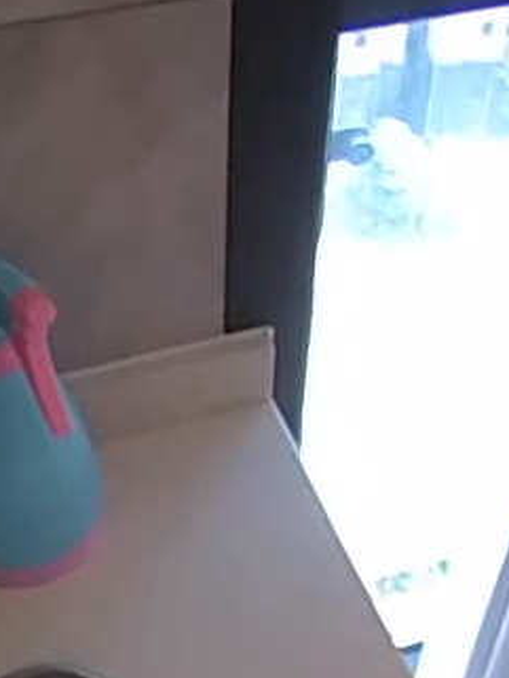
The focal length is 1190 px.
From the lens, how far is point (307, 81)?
595mm

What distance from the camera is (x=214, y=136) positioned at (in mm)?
587

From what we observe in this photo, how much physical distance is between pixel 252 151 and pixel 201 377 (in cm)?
14.6

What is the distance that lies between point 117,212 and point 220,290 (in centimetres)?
8.8

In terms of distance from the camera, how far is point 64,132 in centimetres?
55.2

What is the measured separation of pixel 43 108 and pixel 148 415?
0.21 metres

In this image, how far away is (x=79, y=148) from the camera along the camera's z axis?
562 mm

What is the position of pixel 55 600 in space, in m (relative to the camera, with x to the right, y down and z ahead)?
(-0.102, 0.134, 0.609)

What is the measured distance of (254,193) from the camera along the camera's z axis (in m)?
0.63

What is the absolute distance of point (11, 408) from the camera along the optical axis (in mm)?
629

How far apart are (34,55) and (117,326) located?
0.18 metres

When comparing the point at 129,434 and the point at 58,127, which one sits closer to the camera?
the point at 58,127

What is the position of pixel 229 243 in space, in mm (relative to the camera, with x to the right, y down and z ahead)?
(-14, -52, 643)

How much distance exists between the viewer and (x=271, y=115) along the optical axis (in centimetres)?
59.7

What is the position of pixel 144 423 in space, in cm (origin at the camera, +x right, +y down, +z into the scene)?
(-6.4, 4.9, 68.4)

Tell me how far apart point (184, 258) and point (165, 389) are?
0.286 feet

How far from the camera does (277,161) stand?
622 mm

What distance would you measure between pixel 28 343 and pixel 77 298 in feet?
0.46

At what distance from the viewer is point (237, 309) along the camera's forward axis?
0.68 meters
